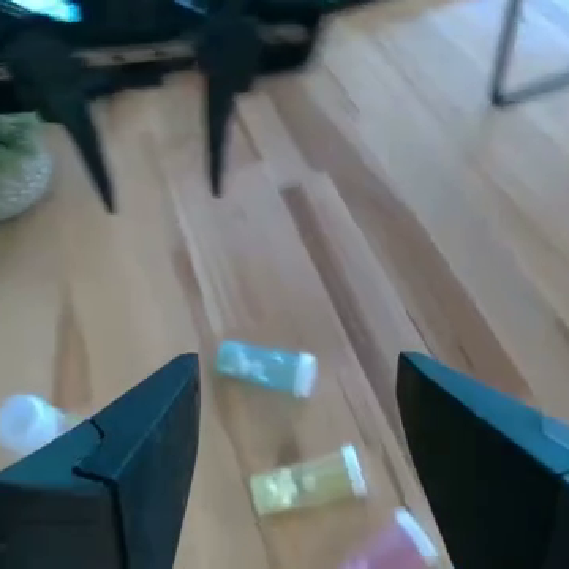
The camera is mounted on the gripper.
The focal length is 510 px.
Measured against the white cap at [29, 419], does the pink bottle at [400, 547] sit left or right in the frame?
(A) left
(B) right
B
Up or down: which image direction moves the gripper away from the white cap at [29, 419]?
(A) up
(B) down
A
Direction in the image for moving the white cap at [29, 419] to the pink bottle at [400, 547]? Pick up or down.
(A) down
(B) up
A
